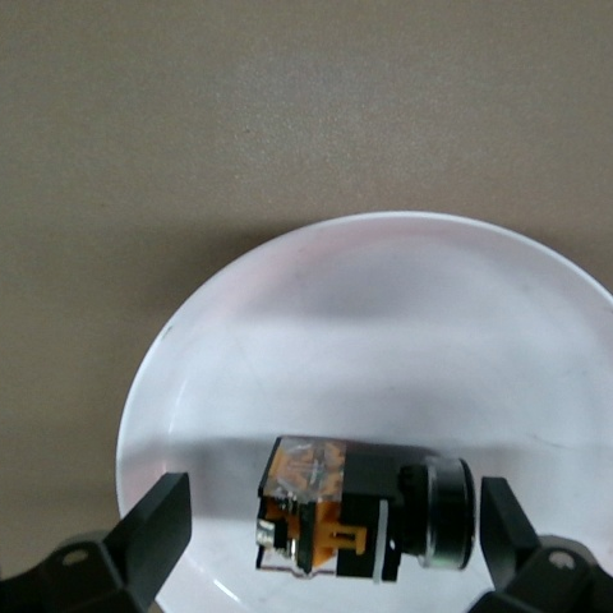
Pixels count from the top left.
- In the wrist-mounted camera's picture, how far above or below the tool's aim does the pale pink plate near 409,331 appear (millimeters)? Leave out the unit. Positive means up.
= 51
- Side offset from my fingertips to the pale pink plate near 409,331 (millimeters)? Leave out the unit. Positive means left.
= -24
- What about the orange switch near 363,516, within 39 millimeters of the jaw tips?
= Yep
